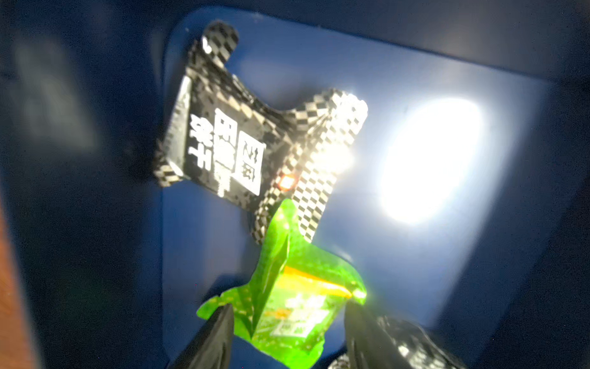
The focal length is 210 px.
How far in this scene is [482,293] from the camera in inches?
4.52

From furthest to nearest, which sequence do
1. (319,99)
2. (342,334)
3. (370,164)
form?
(342,334)
(370,164)
(319,99)

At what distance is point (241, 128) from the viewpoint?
7.2 centimetres

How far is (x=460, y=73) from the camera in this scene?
3.39 inches

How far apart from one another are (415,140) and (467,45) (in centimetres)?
3.6

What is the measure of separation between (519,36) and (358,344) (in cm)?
12.1

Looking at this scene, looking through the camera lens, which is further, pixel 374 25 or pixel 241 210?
pixel 241 210

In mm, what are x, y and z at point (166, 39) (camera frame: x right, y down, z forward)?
(-50, -53, 83)

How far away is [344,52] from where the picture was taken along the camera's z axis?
8.5 cm

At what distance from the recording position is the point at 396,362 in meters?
0.060

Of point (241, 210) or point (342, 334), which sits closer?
point (241, 210)

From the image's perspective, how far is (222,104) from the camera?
0.070m

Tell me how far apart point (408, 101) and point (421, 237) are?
6.1 cm

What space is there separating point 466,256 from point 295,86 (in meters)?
0.114

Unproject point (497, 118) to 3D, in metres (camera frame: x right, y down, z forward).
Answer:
(0.084, -0.025, 0.090)

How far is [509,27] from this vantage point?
79 millimetres

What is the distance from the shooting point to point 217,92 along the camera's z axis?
6.9 cm

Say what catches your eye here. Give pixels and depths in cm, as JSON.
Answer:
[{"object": "green packet", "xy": [287, 301], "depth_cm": 8.9}]
